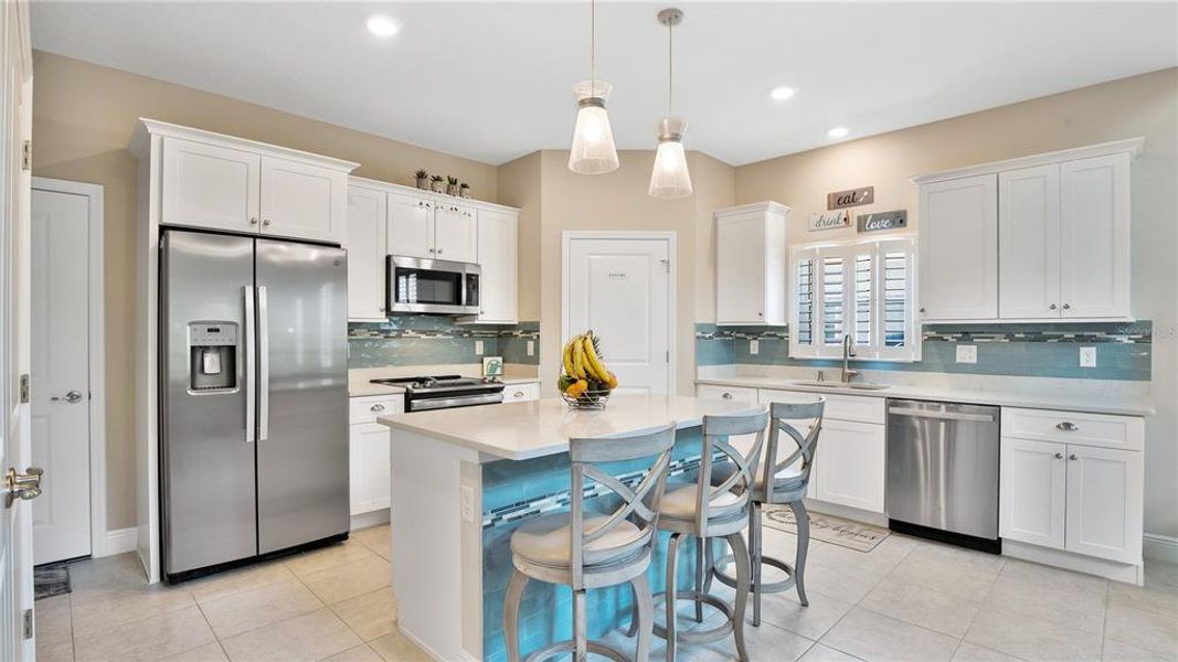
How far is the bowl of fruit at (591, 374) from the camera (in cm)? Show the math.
Endpoints: (589, 330), (588, 408)
Actual span ≈ 34.8 cm
Span in the image = √((589 - 588)² + (408 - 330)²) = 78 px
Focal length ≈ 590 px
Distance from the camera = focal length × actual span / span in the image = 590 × 34.8 / 78 = 263.2 cm
